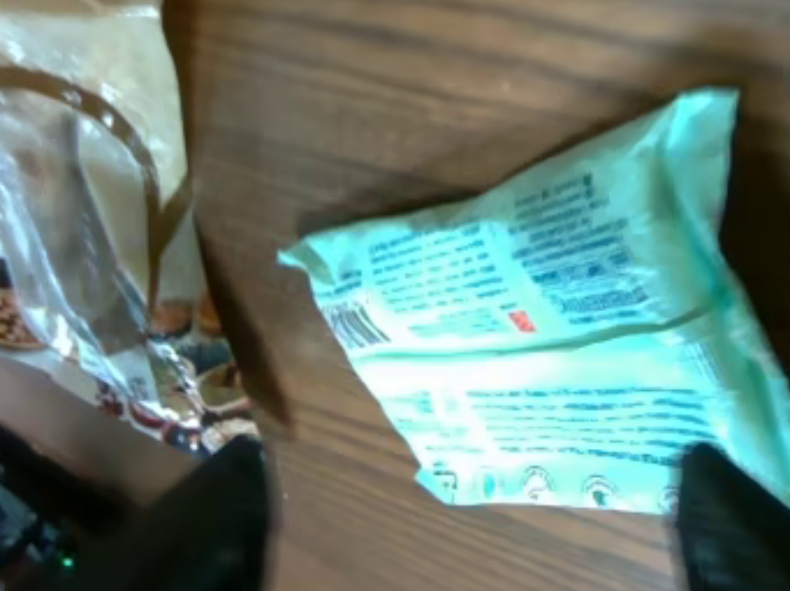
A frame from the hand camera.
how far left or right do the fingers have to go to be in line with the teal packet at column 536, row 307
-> 1.0 centimeters right
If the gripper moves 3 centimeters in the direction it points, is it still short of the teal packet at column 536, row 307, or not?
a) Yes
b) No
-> a)
